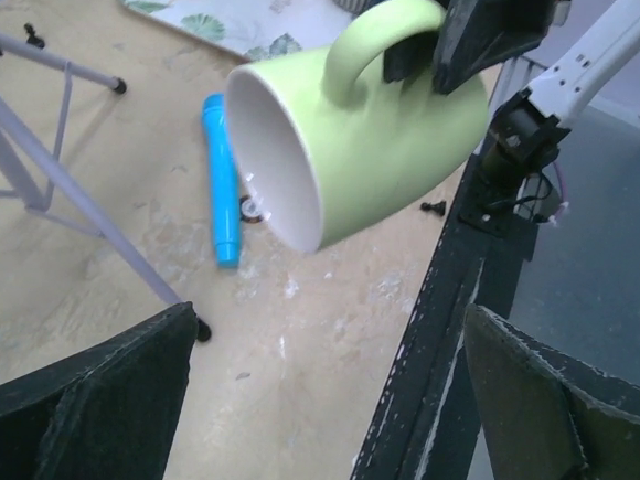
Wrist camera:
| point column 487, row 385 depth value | 12.0 centimetres |
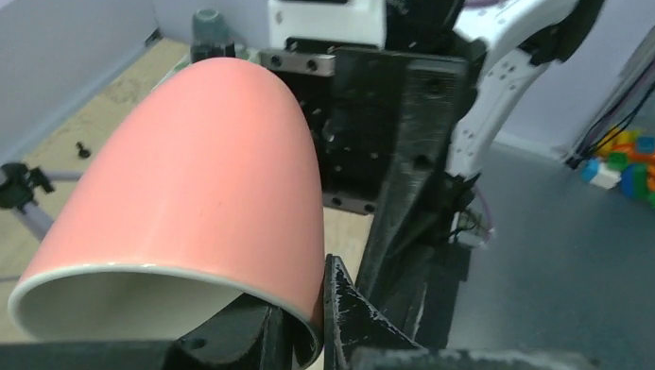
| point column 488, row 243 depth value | 71.5 centimetres |
